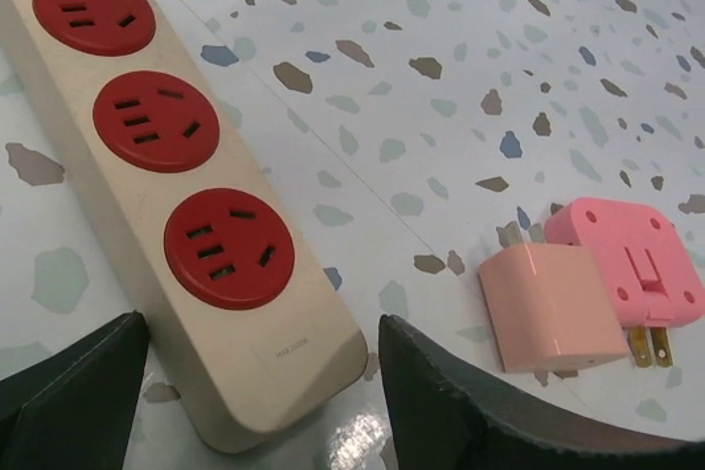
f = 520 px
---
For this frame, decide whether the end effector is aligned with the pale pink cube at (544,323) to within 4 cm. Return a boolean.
false
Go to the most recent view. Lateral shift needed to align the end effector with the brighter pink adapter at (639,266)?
right 15.8 cm
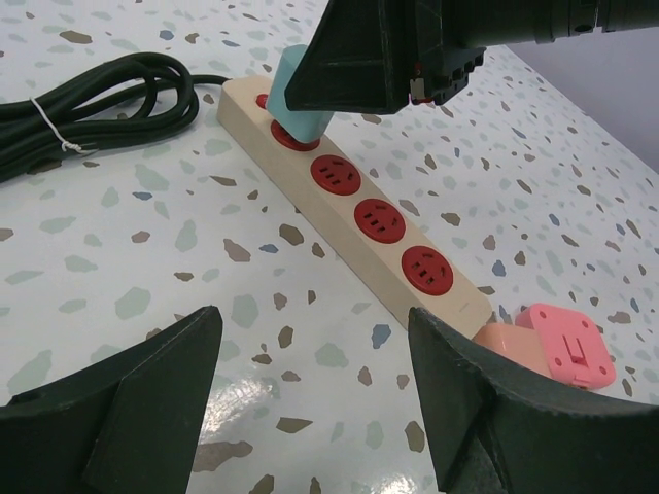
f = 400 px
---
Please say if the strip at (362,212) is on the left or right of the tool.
right
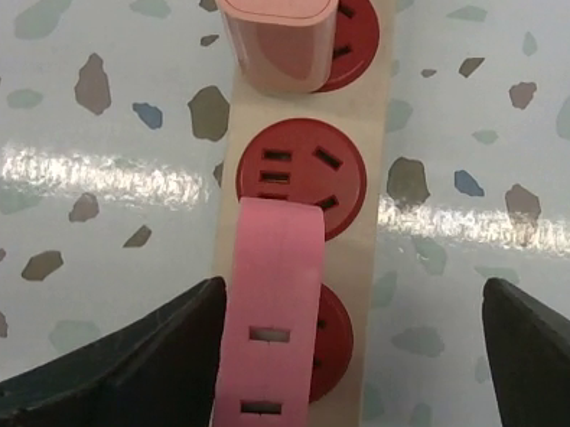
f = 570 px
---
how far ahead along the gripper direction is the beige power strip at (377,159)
3.8 cm
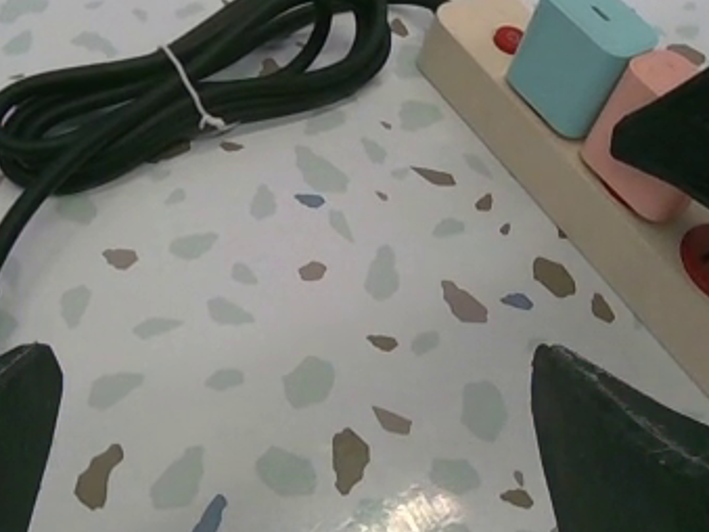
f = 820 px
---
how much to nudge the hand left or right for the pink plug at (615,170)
right 10.7 cm
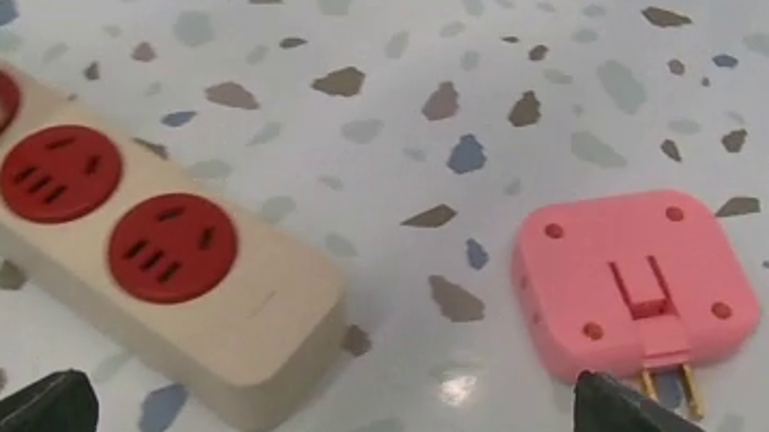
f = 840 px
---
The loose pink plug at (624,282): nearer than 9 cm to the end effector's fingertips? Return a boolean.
false
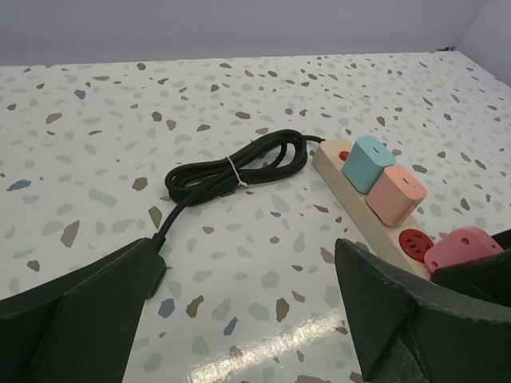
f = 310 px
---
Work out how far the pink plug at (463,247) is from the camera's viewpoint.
24.9 cm
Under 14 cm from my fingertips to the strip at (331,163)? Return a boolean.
false
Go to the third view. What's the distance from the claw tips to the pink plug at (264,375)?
4.6 cm
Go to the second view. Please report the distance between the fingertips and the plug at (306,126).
14.9 cm
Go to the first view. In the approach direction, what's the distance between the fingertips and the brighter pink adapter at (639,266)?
5.5 cm
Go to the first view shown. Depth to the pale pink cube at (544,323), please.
17.5 cm
